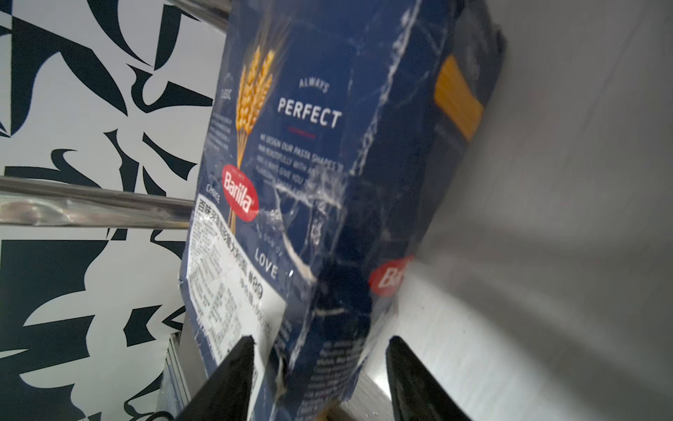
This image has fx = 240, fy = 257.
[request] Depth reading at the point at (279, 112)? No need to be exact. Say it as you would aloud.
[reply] four inches
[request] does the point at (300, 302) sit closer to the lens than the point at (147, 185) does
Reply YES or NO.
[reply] YES
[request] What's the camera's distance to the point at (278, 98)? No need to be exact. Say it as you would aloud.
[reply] four inches
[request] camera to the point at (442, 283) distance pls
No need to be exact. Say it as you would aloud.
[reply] four inches
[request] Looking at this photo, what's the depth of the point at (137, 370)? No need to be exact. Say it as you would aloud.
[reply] twenty-four inches
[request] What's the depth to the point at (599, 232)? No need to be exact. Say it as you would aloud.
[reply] three inches
